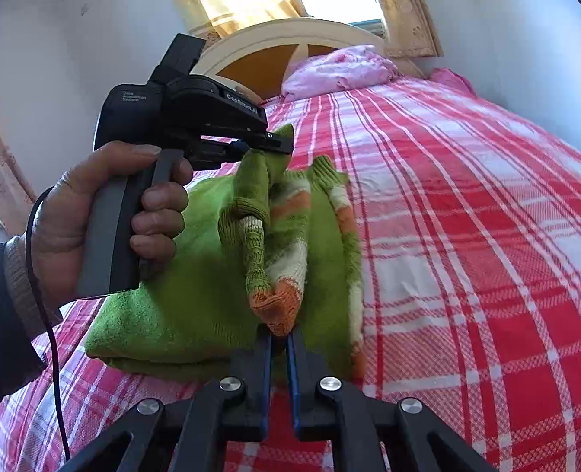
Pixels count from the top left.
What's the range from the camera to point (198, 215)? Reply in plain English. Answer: Looks like 22.9 centimeters.
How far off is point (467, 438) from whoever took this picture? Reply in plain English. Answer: Roughly 6.9 centimeters.
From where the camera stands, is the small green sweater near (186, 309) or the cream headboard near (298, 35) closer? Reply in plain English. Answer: The small green sweater is in front.
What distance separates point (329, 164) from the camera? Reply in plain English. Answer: Close to 29.0 centimeters.
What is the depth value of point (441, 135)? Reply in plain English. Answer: Its depth is about 34.0 centimeters.
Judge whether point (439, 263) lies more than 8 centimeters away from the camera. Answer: Yes
